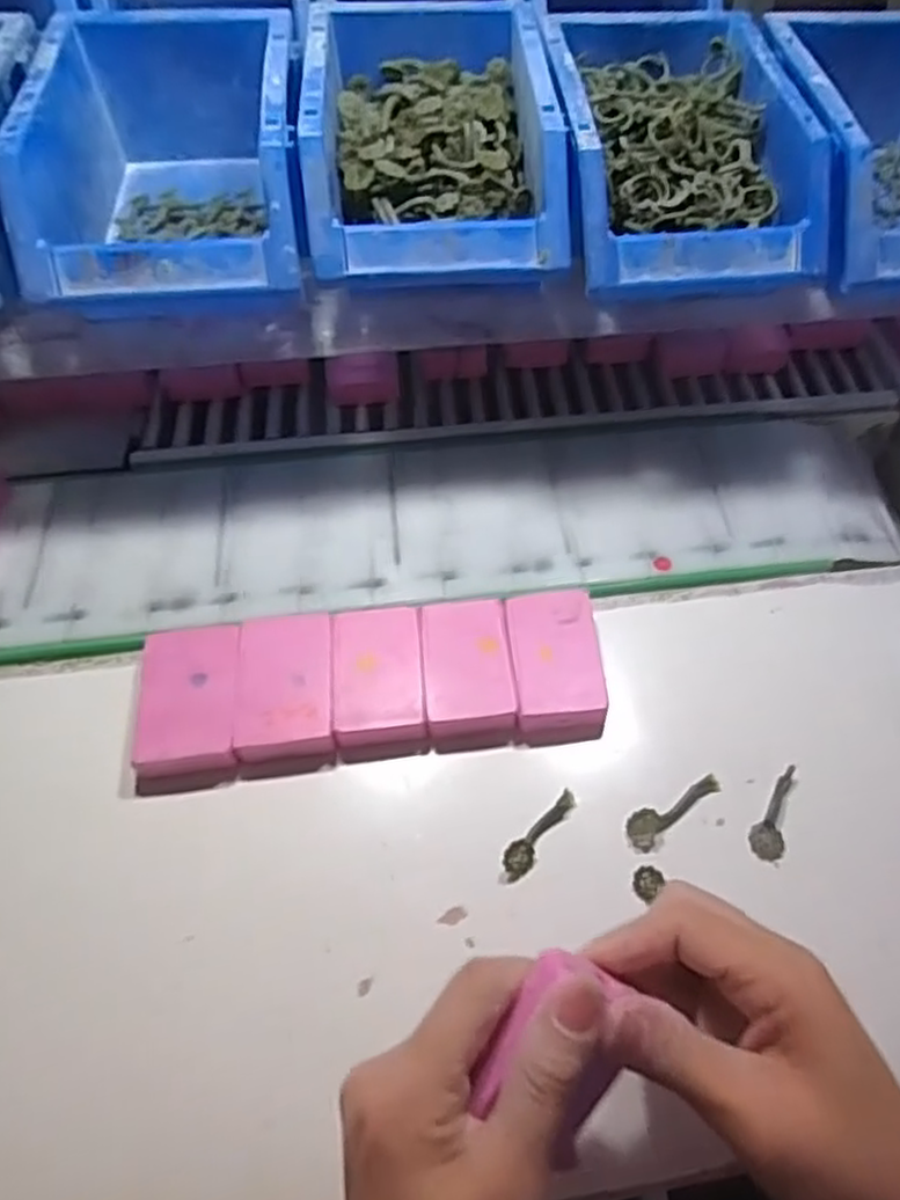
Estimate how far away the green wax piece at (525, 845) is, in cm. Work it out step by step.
Opposite edges: (567, 789), (503, 879)
Physical size ≈ 5.0 cm
Size in the image = √((567 - 503)² + (879 - 789)²) = 110 px
Focal length ≈ 830 px
Distance = focal length × physical size / size in the image = 830 × 5.0 / 110 = 37.7 cm
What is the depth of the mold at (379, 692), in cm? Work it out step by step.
Opposite edges: (367, 610), (376, 758)
Physical size ≈ 7.4 cm
Size in the image = √((376 - 367)² + (758 - 610)²) = 148 px
Distance = focal length × physical size / size in the image = 830 × 7.4 / 148 = 41.5 cm
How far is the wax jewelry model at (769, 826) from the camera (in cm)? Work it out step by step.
Opposite edges: (790, 764), (776, 862)
Physical size ≈ 4.7 cm
Size in the image = √((790 - 776)² + (862 - 764)²) = 99 px
Distance = focal length × physical size / size in the image = 830 × 4.7 / 99 = 39.4 cm
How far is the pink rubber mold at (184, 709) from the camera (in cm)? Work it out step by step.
Opposite edges: (186, 629), (182, 789)
Physical size ≈ 7.7 cm
Size in the image = √((186 - 182)² + (789 - 629)²) = 160 px
Distance = focal length × physical size / size in the image = 830 × 7.7 / 160 = 39.9 cm
